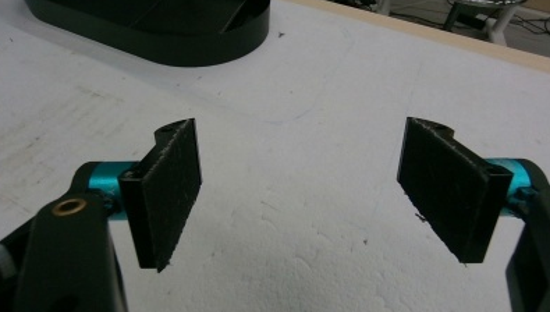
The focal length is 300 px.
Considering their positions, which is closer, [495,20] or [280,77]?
[280,77]

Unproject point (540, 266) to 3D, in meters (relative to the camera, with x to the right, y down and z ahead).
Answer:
(0.056, 0.023, 0.064)

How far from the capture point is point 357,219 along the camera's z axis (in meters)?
0.18

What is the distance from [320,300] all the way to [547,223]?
4.20 inches

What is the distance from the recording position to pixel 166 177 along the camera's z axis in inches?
3.39

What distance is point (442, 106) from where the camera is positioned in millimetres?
248

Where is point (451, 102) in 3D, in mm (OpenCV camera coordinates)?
(149, -45, 253)

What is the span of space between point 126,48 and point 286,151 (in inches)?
7.45

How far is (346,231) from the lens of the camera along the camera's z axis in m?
0.17

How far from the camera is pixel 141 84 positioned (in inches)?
10.02

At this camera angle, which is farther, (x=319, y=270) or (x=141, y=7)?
(x=141, y=7)

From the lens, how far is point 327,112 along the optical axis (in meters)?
0.24

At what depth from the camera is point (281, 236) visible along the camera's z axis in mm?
169

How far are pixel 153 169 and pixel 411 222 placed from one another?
15.4 cm

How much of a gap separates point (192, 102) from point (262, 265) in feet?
0.47

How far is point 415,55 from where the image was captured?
29.9 centimetres

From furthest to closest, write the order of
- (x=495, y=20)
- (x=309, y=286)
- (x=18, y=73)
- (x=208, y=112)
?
(x=495, y=20), (x=18, y=73), (x=208, y=112), (x=309, y=286)
